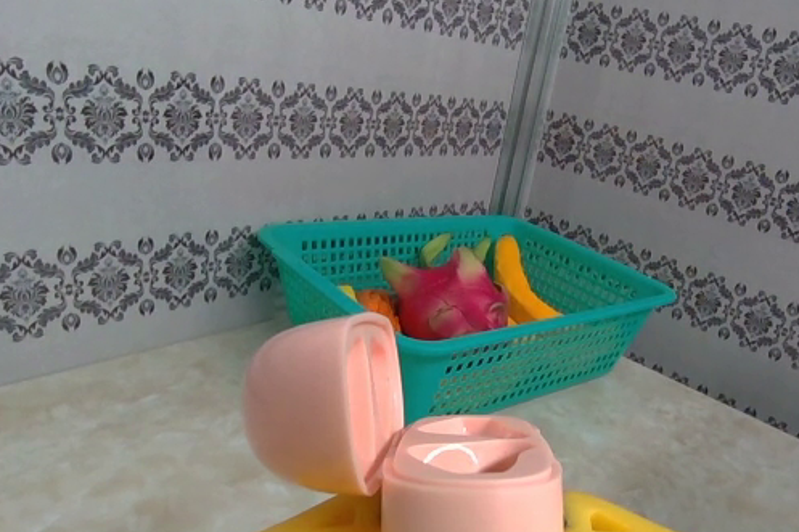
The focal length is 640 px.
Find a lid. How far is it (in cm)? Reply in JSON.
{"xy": [323, 397], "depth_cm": 7.5}
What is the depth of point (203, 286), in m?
0.576
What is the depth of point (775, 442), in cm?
60.9
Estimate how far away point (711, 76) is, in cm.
69.4
